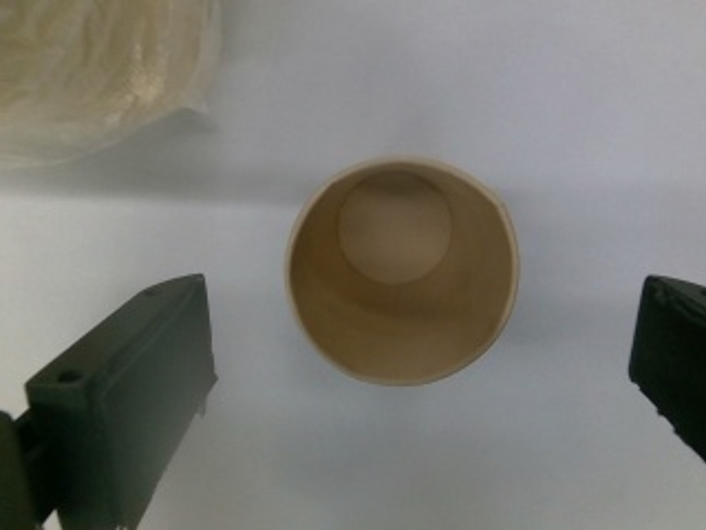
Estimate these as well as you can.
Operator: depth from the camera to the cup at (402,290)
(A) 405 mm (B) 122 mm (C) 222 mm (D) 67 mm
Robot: (C)
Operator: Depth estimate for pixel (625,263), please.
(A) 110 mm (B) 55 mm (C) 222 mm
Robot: (C)
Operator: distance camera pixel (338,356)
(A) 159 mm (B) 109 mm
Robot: (A)
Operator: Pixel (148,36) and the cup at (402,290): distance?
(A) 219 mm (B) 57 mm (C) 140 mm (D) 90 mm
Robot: (C)
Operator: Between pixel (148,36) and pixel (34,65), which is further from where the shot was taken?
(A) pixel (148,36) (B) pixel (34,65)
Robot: (A)
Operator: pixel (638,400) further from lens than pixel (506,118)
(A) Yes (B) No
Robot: (A)
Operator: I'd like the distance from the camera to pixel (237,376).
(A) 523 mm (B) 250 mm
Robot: (B)
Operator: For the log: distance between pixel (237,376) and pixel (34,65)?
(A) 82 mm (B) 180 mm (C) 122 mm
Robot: (B)
